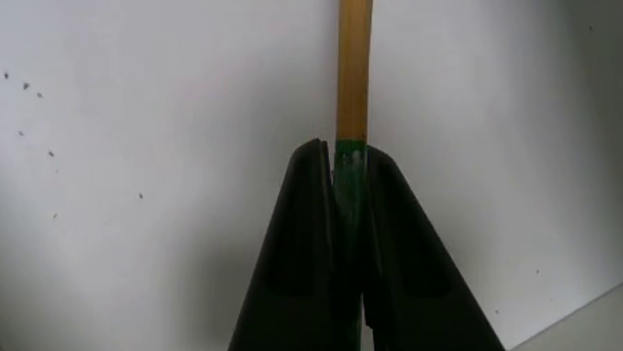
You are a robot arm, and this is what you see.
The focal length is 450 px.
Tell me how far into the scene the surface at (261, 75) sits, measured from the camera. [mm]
160 mm
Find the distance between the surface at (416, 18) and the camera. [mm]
168 mm
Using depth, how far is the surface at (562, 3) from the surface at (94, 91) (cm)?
17.9 cm
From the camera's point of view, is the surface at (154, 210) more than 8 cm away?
yes
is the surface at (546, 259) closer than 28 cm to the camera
yes
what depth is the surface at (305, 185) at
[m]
0.110 m
